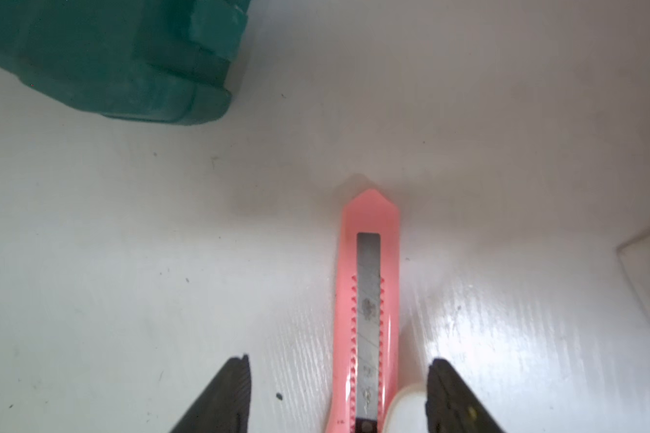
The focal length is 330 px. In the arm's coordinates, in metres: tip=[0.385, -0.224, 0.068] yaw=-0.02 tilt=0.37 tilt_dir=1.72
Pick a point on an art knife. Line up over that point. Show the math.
Art knife: at (370, 305)
Spot straight below the gripper: (345, 302)
Gap right in the picture ≈ 0.011 m
Gap up in the picture ≈ -0.002 m
Picture right, in the arm's axes = (cos(yaw), sin(yaw)) = (cos(-0.02), sin(-0.02)) = (1.000, -0.020)
Picture up, in the arm's axes = (-sin(yaw), cos(yaw)) = (0.020, 1.000)
Move = gap right · picture right + gap up · picture up = 0.011 · (1.000, -0.020) + (-0.002) · (0.020, 1.000) = (0.011, -0.002) m
Goal = tip + move = (0.385, -0.224) + (0.011, -0.002) = (0.396, -0.226) m
Distance to move = √(0.011² + (-0.002)²) = 0.011 m
Lined up to begin with (within 0.02 m)? 0.011 < 0.02, so yes
